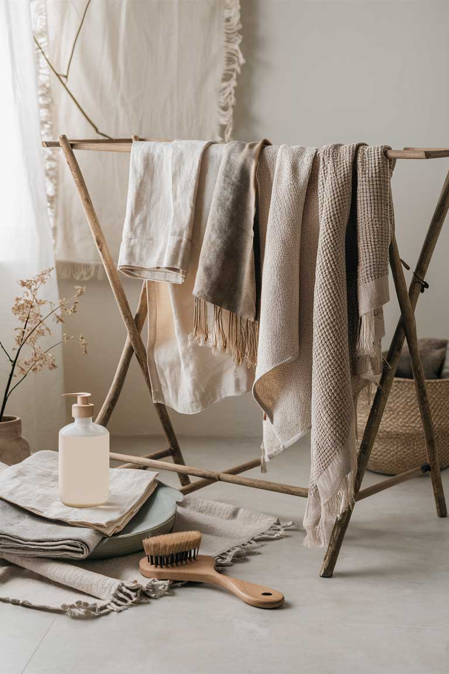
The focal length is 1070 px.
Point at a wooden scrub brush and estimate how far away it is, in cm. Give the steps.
Location: (198, 567)
Opposite edges: (142, 542), (281, 604)
Apparent span = sqrt((281 - 142)^2 + (604 - 542)^2) = 152 px
Actual span ≈ 24.0 cm
Distance = focal length * actual span / apparent span = 1070 * 24.0 / 152 = 168.9 cm
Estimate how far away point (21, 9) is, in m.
2.332
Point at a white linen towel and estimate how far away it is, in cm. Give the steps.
Location: (160, 209)
Opposite edges: (149, 279), (172, 141)
Apparent span = sqrt((172 - 149)^2 + (279 - 141)^2) = 140 px
Actual span ≈ 24.5 cm
Distance = focal length * actual span / apparent span = 1070 * 24.5 / 140 = 187.2 cm
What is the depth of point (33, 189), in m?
2.382
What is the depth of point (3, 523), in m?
1.741
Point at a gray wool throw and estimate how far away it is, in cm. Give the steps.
Location: (230, 257)
Opposite edges: (224, 350), (238, 141)
Apparent span = sqrt((238 - 224)^2 + (350 - 141)^2) = 209 px
Actual span ≈ 34.8 cm
Distance = focal length * actual span / apparent span = 1070 * 34.8 / 209 = 178.2 cm
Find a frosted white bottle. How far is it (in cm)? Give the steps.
Location: (83, 457)
Opposite edges: (82, 393), (83, 506)
Apparent span = sqrt((83 - 82)^2 + (506 - 393)^2) = 113 px
Actual span ≈ 19.0 cm
Distance = focal length * actual span / apparent span = 1070 * 19.0 / 113 = 179.9 cm
